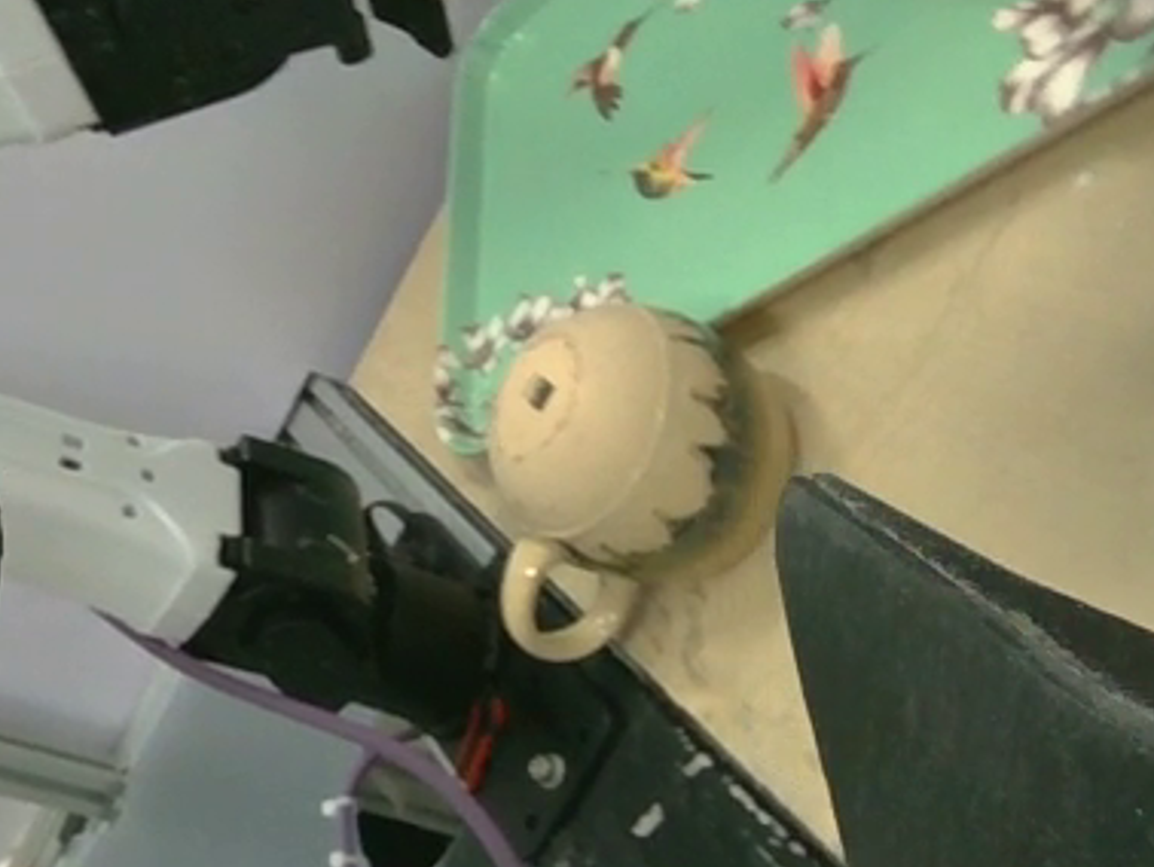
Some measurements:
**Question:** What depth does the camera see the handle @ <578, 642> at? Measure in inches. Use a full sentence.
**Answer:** In camera coordinates, the handle @ <578, 642> has a depth of 20 in.

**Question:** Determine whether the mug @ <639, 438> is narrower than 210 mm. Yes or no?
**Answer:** yes

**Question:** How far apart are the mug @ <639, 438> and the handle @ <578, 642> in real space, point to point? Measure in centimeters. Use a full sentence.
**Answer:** The segment joining the mug @ <639, 438> and the handle @ <578, 642> has a length of 10 cm.

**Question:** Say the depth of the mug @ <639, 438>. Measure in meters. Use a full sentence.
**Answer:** The depth of the mug @ <639, 438> is 0.45 m.

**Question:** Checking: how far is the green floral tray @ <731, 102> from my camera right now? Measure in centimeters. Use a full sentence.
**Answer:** The distance between the lens and the green floral tray @ <731, 102> is 59 cm.

